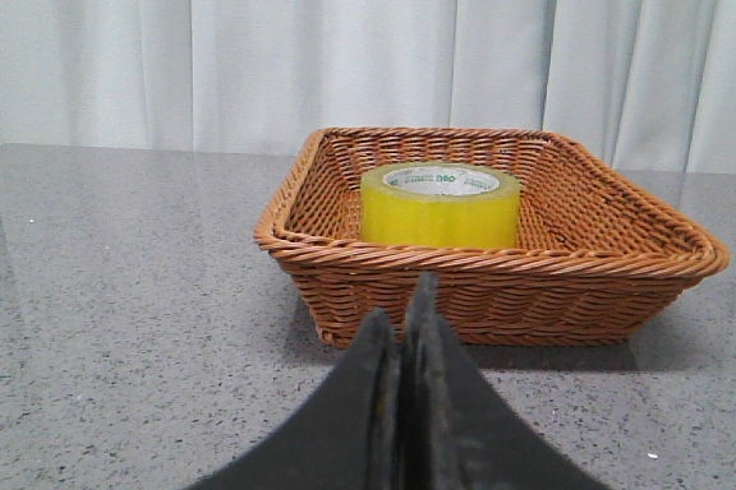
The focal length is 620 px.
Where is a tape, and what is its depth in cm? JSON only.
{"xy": [432, 203], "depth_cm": 38.6}
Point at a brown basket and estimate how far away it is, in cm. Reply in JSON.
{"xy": [606, 257], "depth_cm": 30.2}
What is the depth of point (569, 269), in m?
0.293
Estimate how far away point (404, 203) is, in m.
0.391
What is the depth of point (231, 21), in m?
0.732
